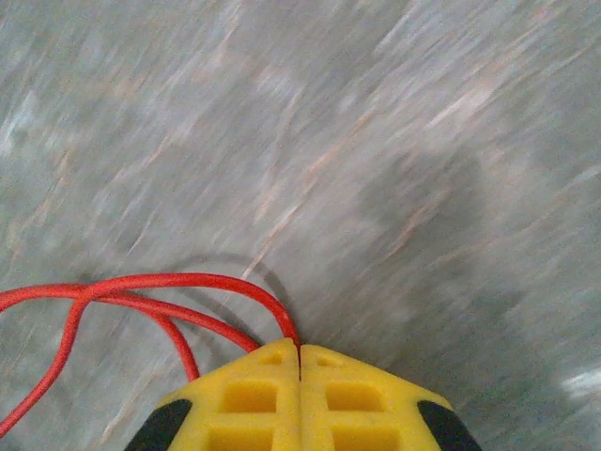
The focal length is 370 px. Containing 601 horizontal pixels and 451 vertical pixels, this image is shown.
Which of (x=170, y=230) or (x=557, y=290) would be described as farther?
(x=170, y=230)

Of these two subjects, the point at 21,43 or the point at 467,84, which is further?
the point at 21,43

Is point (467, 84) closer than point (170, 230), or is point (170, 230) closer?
point (467, 84)

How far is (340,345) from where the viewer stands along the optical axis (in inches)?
3.64

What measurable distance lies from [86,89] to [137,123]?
0.069ft

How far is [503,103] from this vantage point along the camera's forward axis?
3.12 inches

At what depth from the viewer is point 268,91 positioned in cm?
9.4

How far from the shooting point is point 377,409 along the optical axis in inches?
2.78

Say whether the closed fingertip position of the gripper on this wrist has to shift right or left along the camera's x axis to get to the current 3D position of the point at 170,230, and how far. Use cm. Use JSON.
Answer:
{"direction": "left", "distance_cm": 3.8}

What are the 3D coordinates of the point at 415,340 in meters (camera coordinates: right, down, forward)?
(0.027, 0.028, 0.087)

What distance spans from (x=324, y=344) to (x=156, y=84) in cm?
8.4

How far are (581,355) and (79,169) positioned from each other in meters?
0.140

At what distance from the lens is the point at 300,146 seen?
0.303ft

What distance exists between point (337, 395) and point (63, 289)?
88 mm

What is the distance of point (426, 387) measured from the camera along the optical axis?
0.287 ft

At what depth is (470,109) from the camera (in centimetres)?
8.1

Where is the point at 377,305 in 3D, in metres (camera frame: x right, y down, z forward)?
(0.018, 0.020, 0.089)

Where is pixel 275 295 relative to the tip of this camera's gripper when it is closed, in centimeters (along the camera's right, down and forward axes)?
(-0.8, -1.6, 0.3)

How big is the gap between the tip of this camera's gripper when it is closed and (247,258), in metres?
0.030

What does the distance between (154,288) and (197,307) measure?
0.015m

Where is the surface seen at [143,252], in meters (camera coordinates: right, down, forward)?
(-0.047, 0.009, 0.107)

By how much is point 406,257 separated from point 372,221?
0.039 feet

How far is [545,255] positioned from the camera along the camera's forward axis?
0.079 m

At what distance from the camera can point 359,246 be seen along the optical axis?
0.295 feet

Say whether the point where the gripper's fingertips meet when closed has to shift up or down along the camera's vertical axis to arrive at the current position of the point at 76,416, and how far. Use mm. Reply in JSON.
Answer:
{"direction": "down", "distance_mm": 28}
